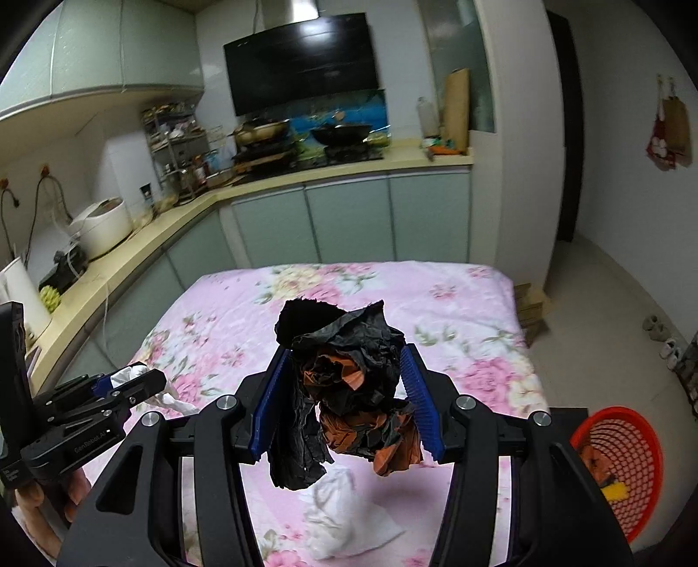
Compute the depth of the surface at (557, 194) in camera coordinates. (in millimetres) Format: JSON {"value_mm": 779}
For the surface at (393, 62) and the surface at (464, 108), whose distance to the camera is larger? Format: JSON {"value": "surface at (393, 62)"}
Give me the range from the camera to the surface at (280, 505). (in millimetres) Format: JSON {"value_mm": 192}
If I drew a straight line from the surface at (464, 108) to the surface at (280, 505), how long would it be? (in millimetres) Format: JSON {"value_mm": 1307}
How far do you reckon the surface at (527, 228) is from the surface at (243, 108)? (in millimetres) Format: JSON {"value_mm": 1594}
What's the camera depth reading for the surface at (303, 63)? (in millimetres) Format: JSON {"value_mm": 1087}
